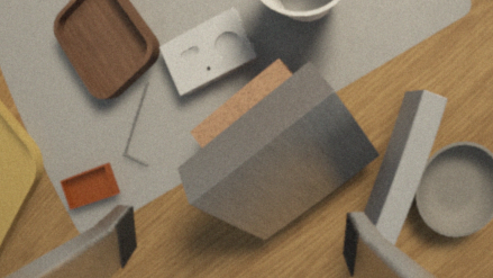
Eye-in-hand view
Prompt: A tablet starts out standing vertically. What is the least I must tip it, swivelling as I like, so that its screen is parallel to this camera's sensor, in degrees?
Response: 77

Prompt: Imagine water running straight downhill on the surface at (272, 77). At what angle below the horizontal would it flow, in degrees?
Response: 0

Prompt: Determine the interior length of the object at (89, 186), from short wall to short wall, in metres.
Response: 0.063

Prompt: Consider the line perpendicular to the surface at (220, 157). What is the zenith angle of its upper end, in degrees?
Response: 40

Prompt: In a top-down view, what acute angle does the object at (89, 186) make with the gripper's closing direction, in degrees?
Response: 21

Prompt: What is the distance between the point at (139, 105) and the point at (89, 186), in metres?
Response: 0.111

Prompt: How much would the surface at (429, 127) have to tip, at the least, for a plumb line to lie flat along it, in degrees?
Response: 90

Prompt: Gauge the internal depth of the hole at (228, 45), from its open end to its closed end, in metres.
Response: 0.005

